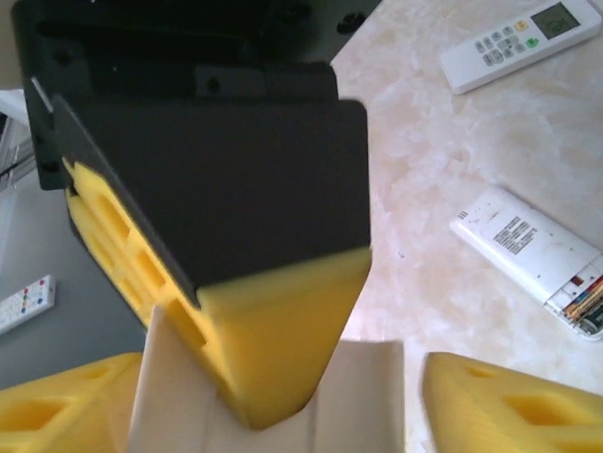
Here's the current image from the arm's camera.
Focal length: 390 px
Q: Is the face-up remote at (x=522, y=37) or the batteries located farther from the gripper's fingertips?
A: face-up remote
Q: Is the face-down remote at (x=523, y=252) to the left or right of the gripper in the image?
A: right
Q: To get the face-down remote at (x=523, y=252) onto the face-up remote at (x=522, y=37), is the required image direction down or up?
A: up
